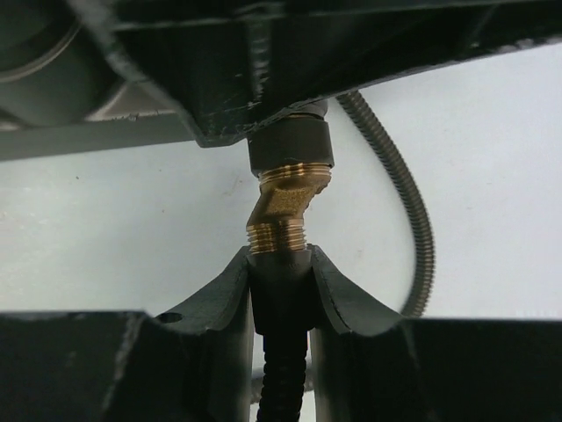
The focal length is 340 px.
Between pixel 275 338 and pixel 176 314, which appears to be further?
pixel 275 338

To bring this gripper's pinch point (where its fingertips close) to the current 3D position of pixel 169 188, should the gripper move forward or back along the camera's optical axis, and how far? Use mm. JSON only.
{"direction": "forward", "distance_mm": 31}

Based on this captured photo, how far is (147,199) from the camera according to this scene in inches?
6.93

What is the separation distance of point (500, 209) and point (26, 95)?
14.38 inches

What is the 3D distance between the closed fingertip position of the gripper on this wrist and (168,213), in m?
0.071

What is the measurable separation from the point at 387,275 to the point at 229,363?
0.208 metres

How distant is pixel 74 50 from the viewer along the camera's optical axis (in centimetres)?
8.3

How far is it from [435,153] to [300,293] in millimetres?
218

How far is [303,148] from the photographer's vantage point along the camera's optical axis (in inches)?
4.27

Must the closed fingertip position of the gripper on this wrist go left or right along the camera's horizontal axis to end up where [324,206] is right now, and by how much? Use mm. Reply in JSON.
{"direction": "right", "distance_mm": 27}

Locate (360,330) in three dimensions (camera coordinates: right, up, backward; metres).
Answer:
(0.014, -0.022, -0.064)

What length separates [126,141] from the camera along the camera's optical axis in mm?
168

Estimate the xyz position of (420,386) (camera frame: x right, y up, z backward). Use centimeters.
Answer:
(1.3, -1.7, -3.3)

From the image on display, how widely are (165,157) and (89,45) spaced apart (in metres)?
0.096

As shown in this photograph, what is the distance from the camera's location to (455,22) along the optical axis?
63mm

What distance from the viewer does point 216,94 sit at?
84 mm

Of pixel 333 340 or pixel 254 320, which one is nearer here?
pixel 333 340

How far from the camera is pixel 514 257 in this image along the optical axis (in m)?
0.347

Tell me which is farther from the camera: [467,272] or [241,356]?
[467,272]

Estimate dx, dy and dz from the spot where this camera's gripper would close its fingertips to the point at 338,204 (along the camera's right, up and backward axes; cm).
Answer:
(3.8, 2.3, -8.5)

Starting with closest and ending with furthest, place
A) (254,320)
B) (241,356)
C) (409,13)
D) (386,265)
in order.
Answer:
(409,13)
(241,356)
(254,320)
(386,265)

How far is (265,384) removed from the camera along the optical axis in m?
0.109

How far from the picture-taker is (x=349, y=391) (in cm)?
6.1

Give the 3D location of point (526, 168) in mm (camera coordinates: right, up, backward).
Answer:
(244, 45, -344)

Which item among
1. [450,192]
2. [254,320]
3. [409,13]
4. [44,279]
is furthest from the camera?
[450,192]

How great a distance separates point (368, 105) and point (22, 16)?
0.194m
